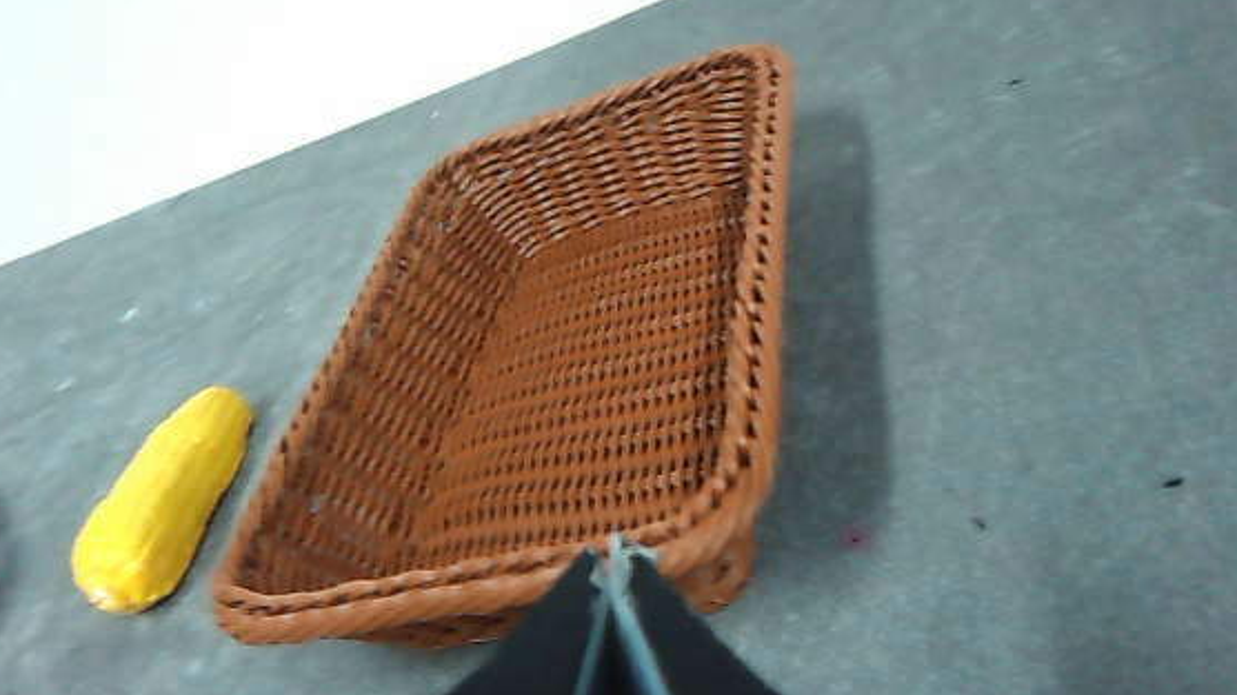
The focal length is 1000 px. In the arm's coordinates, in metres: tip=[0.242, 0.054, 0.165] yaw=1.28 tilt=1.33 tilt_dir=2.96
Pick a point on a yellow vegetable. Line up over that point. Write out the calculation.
Yellow vegetable: pixel (138, 542)
Where the gripper would land: below the picture
Error right in the picture ~ -0.272 m
Error up in the picture ~ 0.211 m
Picture right, in the arm's axes = (cos(yaw), sin(yaw)) = (cos(1.28), sin(1.28)) = (0.287, 0.958)
Picture up, in the arm's axes = (-sin(yaw), cos(yaw)) = (-0.958, 0.287)
Move = error right * picture right + error up * picture up = -0.272 * (0.287, 0.958) + 0.211 * (-0.958, 0.287) = (-0.280, -0.200) m
Target = tip + move = (0.242, 0.054) + (-0.280, -0.200) = (-0.038, -0.146) m
Distance to move = sqrt((-0.280)**2 + (-0.200)**2) = 0.344 m
Lined up before the move (within 0.02 m)? 0.344 >= 0.02, so no
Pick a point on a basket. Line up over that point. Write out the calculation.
Basket: pixel (547, 380)
Where the gripper would land: below the picture
Error right in the picture ~ -0.088 m
Error up in the picture ~ 0.248 m
Picture right, in the arm's axes = (cos(yaw), sin(yaw)) = (cos(1.28), sin(1.28)) = (0.287, 0.958)
Picture up, in the arm's axes = (-sin(yaw), cos(yaw)) = (-0.958, 0.287)
Move = error right * picture right + error up * picture up = -0.088 * (0.287, 0.958) + 0.248 * (-0.958, 0.287) = (-0.263, -0.013) m
Target = tip + move = (0.242, 0.054) + (-0.263, -0.013) = (-0.021, 0.041) m
Distance to move = sqrt((-0.263)**2 + (-0.013)**2) = 0.263 m
Lined up before the move (within 0.02 m)? 0.263 >= 0.02, so no
